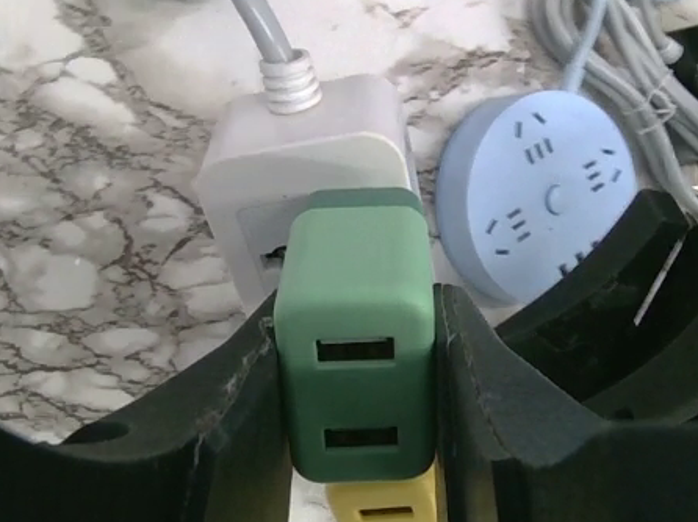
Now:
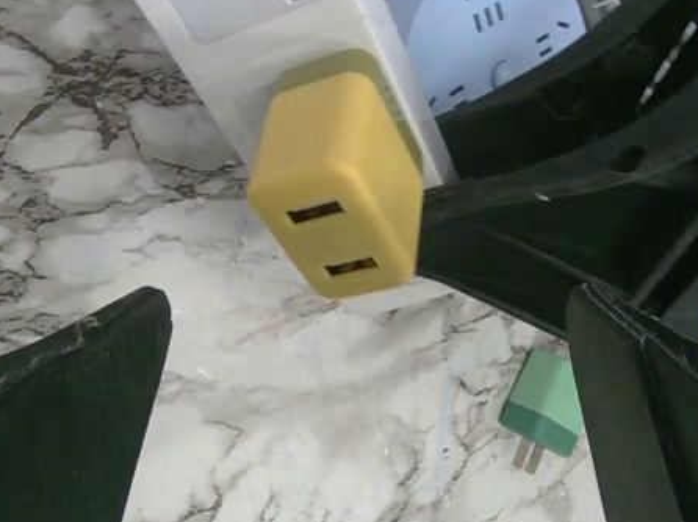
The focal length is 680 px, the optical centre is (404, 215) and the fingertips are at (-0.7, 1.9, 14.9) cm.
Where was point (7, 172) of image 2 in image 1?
[158, 290]
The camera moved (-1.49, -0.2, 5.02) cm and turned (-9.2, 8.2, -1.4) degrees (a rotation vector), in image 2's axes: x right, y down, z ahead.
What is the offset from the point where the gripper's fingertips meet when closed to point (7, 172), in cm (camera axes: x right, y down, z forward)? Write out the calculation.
In image 1: (158, 290)
Lens distortion: small, but there's too little parallax to triangulate reliably
Estimated depth ≈ 20.5 cm
Right of the camera = (x - centre x) × depth / focal length = (7 - 404) × 20.5 / 680 = -12.0 cm
Down from the camera = (y - centre y) × depth / focal length = (172 - 215) × 20.5 / 680 = -1.3 cm
Offset = (right, down, depth) - fingertips = (-12.0, -1.3, 20.5) - (-0.7, 1.9, 14.9) = (-11.3, -3.2, 5.6) cm
If I closed now, would that point be between the fingertips? no
